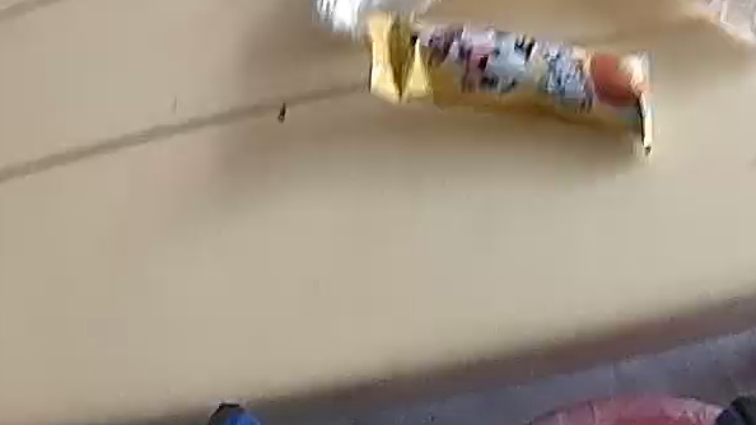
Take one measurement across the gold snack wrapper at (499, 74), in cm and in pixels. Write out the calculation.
Actual size ≈ 10.4 cm
Endpoints: (371, 48), (650, 105)
Apparent size = √((650 - 371)² + (105 - 48)²) = 285 px
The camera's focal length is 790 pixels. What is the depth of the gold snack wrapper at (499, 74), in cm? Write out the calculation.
Distance from the camera = focal length × actual size / apparent size = 790 × 10.4 / 285 = 28.8 cm
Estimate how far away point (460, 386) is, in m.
0.281
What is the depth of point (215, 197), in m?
0.296
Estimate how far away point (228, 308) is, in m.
0.278
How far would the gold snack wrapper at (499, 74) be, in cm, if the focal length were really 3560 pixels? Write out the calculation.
Distance from the camera = focal length × actual size / apparent size = 3560 × 10.4 / 285 = 129.9 cm
